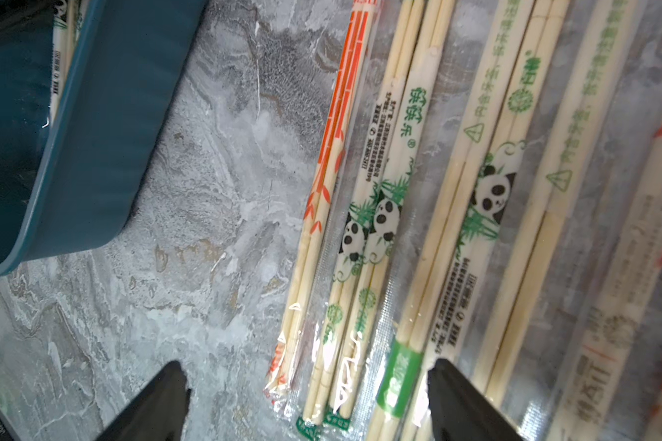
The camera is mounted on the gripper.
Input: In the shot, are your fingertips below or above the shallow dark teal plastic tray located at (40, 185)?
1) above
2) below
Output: 2
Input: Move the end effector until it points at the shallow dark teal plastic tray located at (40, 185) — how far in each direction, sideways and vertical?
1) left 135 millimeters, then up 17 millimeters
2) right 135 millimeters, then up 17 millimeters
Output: 1
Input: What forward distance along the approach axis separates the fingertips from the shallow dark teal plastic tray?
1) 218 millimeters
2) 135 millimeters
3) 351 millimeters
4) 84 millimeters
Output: 4
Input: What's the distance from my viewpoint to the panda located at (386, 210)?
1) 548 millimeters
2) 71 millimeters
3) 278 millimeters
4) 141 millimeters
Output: 4
